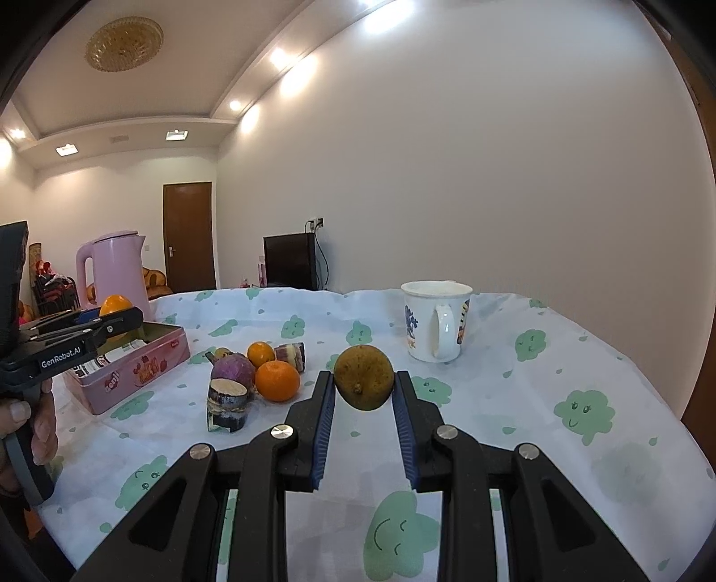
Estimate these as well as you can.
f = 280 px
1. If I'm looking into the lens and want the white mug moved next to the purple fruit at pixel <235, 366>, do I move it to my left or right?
right
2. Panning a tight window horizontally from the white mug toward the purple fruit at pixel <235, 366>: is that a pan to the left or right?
left
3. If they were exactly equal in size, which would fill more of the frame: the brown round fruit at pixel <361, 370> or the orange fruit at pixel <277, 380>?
the brown round fruit
